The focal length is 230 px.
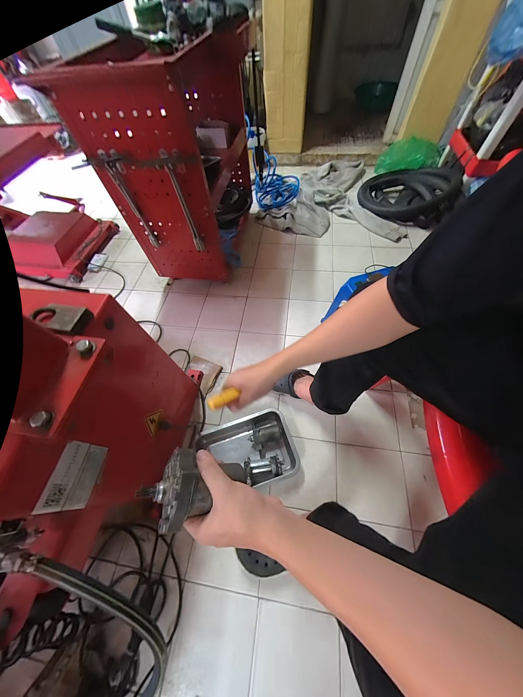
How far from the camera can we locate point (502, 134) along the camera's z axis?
3.711ft

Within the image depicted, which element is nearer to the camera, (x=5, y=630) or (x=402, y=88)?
(x=5, y=630)

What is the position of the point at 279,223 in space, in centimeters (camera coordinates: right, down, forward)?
(11.1, -75.9, 137.8)

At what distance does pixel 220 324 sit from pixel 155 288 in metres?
0.453

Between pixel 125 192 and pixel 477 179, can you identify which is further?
pixel 477 179

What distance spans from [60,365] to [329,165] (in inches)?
81.69

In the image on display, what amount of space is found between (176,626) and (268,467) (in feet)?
1.402

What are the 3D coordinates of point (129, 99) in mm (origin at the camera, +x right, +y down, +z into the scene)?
(-332, -625, 568)

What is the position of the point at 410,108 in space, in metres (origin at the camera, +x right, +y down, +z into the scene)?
(1.009, -1.620, 1.531)

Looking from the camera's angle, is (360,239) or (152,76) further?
(360,239)

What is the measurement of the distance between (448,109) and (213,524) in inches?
104.97

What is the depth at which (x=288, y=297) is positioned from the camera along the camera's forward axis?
1.091 metres

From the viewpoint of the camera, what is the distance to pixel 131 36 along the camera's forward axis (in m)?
0.777

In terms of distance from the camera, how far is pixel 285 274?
1.175 m

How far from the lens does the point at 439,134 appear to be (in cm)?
172.6

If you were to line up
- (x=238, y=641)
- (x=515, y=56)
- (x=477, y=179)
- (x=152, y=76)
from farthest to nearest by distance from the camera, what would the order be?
(x=477, y=179) > (x=515, y=56) > (x=238, y=641) > (x=152, y=76)

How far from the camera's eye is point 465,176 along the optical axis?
1.302 m

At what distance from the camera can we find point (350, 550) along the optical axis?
22.0 centimetres

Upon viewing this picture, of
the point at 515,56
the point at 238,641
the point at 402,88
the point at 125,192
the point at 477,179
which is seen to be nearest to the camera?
the point at 238,641

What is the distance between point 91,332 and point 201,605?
759 millimetres

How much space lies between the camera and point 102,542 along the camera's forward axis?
2.233 feet

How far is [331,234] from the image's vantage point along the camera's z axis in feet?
4.268

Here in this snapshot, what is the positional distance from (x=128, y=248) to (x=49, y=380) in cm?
138.7
